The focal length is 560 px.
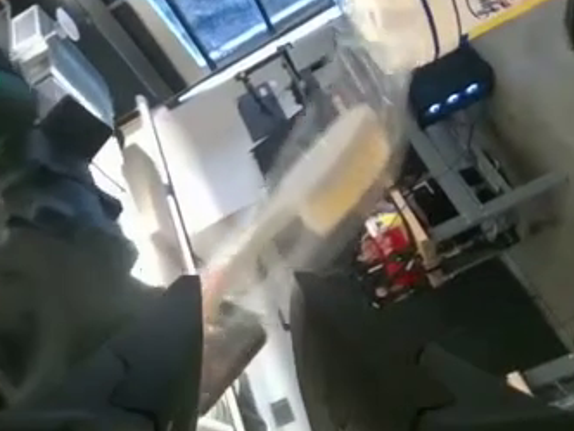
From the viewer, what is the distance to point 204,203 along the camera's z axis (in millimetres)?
4741

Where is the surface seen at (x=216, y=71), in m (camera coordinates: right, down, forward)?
(-0.726, -1.470, 5.660)

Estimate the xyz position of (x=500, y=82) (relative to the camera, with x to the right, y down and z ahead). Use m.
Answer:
(1.217, -0.776, 3.443)

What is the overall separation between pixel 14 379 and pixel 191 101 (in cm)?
526.2

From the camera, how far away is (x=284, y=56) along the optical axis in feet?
15.271

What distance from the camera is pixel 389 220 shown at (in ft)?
11.843

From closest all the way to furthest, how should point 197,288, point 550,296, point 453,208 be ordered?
point 197,288, point 453,208, point 550,296

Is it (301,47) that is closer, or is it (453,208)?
(453,208)

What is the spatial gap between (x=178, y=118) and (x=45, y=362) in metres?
5.182

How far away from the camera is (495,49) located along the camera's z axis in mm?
3267

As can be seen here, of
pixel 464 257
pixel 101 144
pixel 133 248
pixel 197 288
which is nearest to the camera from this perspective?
pixel 197 288

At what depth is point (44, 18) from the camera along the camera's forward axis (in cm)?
440.4

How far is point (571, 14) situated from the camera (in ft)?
1.662

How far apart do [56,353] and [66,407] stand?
135 mm

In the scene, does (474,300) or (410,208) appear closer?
(410,208)

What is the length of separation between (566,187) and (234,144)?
2570 millimetres

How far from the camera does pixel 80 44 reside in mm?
4921

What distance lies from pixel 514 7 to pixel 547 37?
2556 mm

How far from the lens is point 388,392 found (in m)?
0.067

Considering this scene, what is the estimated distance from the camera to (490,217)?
11.290ft

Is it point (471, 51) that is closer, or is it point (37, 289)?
point (37, 289)

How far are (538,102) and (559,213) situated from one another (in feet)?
2.884

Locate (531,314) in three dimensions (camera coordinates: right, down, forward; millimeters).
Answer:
(1781, 726, 4490)
